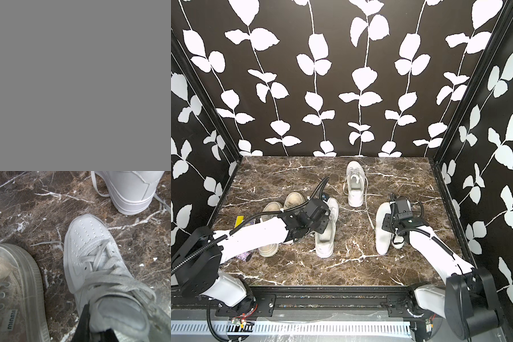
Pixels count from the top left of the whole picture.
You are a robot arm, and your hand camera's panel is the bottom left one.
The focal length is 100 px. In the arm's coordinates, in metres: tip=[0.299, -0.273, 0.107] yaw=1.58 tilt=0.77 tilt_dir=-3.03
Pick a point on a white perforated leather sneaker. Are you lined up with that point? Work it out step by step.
White perforated leather sneaker: at (88, 236)
Going straight down, the gripper lands at: (92, 308)
Offset right in the picture ≈ -0.008 m
Offset up in the picture ≈ 0.088 m
Picture right, in the arm's axes = (cos(yaw), sin(yaw)) = (cos(1.58), sin(1.58)) = (-0.009, 1.000)
Picture up, in the arm's axes = (-sin(yaw), cos(yaw)) = (-1.000, -0.009)
Move = offset right × picture right + offset up × picture up = -0.008 × (-0.009, 1.000) + 0.088 × (-1.000, -0.009) = (-0.088, -0.009) m
Target = tip + move = (0.299, -0.273) + (-0.088, -0.009) = (0.211, -0.282) m
Length of the move = √((-0.088)² + (-0.009)²) = 0.088 m
Lined up (within 0.02 m)? 0.088 ≥ 0.02, so no
